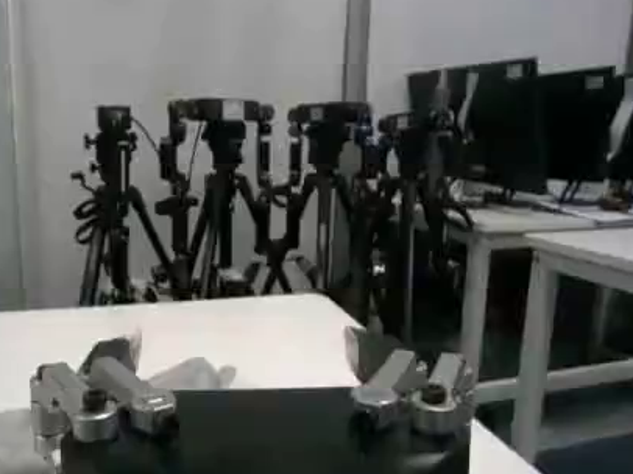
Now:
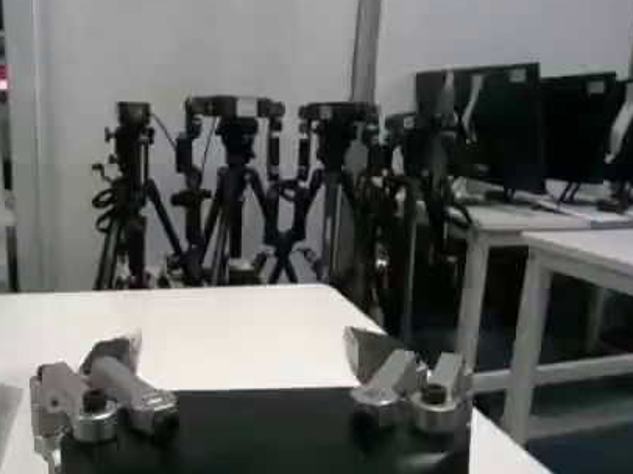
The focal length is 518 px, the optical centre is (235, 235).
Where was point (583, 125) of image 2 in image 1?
[583, 122]
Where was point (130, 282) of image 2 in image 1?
[114, 297]
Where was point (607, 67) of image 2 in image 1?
[603, 63]
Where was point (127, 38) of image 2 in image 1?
[108, 42]
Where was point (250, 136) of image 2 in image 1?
[238, 140]
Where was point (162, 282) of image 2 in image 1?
[149, 296]
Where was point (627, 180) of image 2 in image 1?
[628, 177]
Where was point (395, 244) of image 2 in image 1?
[392, 249]
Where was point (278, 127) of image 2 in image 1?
[267, 130]
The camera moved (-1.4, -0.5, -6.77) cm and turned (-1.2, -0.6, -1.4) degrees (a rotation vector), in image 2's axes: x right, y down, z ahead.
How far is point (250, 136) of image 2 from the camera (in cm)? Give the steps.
Same point in image 1: (238, 140)
Lens distortion: small
With the camera's turn undone = (238, 140) rotated by (1.2, 0.6, 1.4) degrees = (246, 129)
Disparity in y = 129 − 136 = -7 px, too small to triangulate
Depth ≈ 128.5 cm
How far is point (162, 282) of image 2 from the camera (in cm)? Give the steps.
Same point in image 1: (149, 296)
Lens distortion: small
With the camera's turn undone = (149, 296) rotated by (1.2, 0.6, 1.4) degrees = (153, 283)
Disparity in x = 153 − 162 = -9 px, too small to triangulate
Depth ≈ 127.4 cm
